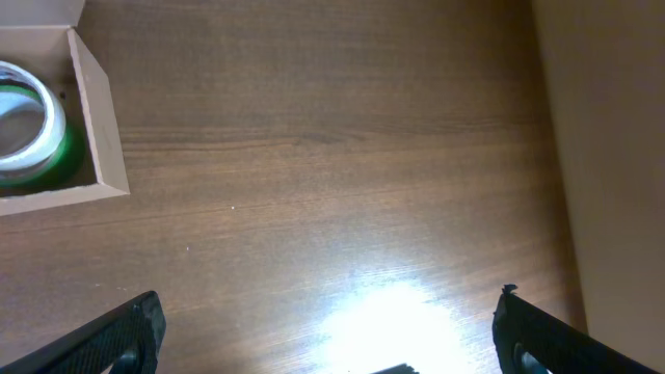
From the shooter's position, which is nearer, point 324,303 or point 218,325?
point 218,325

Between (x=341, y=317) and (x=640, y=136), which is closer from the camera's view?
(x=341, y=317)

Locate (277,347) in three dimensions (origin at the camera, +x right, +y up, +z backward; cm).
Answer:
(-6.2, -19.4, -40.4)

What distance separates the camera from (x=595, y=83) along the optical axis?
1.748 ft

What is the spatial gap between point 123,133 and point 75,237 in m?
0.120

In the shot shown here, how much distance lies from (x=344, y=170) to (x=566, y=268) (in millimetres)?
435

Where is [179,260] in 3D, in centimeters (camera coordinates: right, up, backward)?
(-16.9, -8.3, -37.9)

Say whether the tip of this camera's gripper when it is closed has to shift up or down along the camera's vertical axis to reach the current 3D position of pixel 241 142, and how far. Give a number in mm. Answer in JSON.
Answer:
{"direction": "up", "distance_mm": 88}

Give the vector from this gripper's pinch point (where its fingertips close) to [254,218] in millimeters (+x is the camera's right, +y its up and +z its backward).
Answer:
(-91, -5, -316)

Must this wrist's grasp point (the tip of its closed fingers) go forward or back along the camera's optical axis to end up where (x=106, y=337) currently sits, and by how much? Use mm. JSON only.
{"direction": "back", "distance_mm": 23}

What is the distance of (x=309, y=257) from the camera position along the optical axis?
428 mm

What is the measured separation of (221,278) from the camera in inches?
15.40

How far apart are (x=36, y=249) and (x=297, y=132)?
0.305 metres

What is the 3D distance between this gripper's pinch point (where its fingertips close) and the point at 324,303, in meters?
0.352

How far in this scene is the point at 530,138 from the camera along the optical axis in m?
0.577

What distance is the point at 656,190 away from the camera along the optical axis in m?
0.479

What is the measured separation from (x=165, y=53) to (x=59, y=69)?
0.106 metres

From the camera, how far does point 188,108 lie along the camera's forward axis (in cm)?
39.9

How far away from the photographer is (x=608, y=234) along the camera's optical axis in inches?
21.27

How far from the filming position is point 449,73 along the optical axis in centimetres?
53.3

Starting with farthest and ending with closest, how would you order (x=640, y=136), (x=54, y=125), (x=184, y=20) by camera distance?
(x=640, y=136) > (x=184, y=20) > (x=54, y=125)

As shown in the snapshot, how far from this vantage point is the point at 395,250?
46.9cm

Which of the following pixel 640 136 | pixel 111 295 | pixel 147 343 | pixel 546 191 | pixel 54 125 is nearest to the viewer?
pixel 147 343

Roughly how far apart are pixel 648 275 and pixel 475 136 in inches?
12.79

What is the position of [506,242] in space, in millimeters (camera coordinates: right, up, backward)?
(283, -90, -536)

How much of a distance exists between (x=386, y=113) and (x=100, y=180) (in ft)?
1.173
